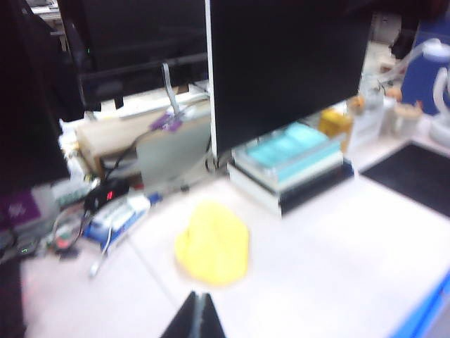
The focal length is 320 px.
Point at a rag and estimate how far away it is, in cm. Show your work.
Location: (213, 245)
Edges: (186, 228), (247, 267)
Span in pixels = sqrt((247 - 186)**2 + (267 - 228)**2) = 72 px
True span ~ 15.7 cm
Distance from the camera = focal length * true span / span in pixels = 320 * 15.7 / 72 = 69.8 cm
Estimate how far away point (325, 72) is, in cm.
80.8
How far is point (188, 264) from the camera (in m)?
0.635
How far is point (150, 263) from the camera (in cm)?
67.6
